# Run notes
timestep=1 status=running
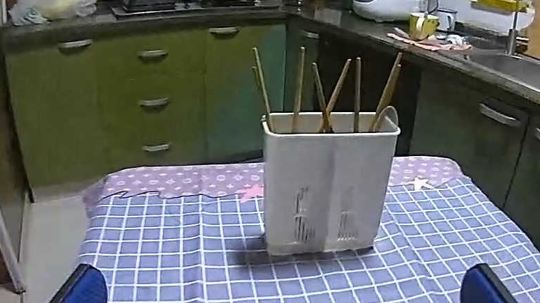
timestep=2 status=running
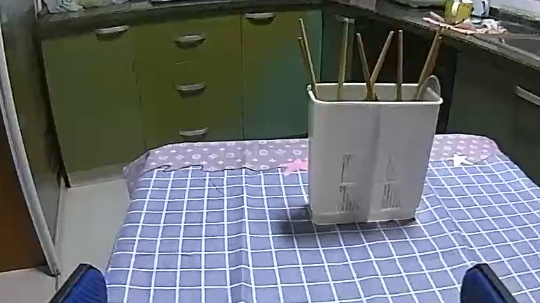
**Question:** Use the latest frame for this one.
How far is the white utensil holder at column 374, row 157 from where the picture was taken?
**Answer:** Roughly 46.9 cm from the viewpoint.

